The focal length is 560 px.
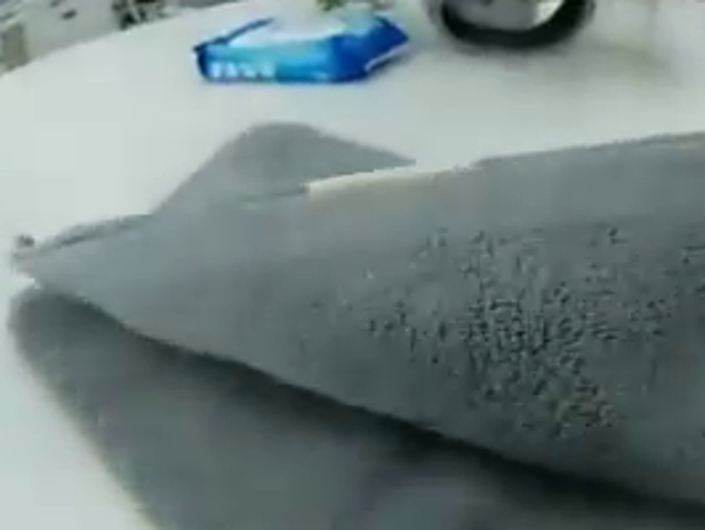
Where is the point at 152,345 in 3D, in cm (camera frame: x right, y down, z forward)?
(-7.1, 2.7, 18.9)

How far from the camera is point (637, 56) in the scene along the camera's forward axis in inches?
21.44

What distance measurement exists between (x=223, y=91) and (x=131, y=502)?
1.311 feet

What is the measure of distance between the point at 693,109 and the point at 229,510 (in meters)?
0.45

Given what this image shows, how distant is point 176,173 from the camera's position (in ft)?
1.07

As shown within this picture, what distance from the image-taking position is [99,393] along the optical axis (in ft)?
0.58

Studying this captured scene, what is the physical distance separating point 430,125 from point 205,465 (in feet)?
0.90

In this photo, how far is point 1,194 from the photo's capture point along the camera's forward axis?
1.135ft

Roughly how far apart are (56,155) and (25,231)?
5.16 inches

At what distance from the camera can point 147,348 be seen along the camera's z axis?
0.19 metres

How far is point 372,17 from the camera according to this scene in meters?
0.49

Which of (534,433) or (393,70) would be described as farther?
(393,70)

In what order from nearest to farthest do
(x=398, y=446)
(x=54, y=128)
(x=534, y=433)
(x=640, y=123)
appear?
1. (x=534, y=433)
2. (x=398, y=446)
3. (x=640, y=123)
4. (x=54, y=128)

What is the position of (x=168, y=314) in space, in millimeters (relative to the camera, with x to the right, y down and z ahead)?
(-57, 14, 166)

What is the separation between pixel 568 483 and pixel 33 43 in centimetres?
282.4

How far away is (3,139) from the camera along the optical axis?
0.47 meters

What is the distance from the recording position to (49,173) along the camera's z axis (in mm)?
364

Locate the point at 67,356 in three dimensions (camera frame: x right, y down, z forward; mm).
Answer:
(-110, 32, 194)

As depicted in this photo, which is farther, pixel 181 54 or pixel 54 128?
pixel 181 54

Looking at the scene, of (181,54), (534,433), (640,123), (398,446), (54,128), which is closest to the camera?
(534,433)

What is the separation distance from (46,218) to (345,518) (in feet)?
0.88

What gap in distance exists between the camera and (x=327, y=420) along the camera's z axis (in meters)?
0.15

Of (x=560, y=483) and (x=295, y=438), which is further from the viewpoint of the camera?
(x=295, y=438)
